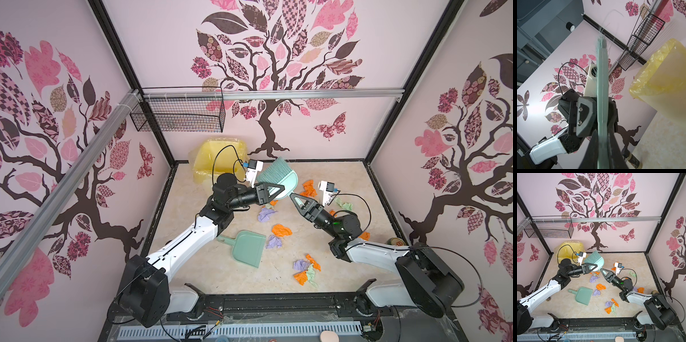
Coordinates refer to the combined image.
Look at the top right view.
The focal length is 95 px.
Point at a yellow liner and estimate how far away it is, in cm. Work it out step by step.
Location: (651, 77)
Endpoints: (652, 55), (673, 92)
Apparent span = sqrt((673 - 652)^2 + (92 - 55)^2) = 43 px
Real span: about 12.7 cm
Distance from the camera = focal length * real span / apparent span = 95 * 12.7 / 43 = 28.1 cm
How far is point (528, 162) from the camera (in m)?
0.329
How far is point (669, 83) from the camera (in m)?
0.283
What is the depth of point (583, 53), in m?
0.829
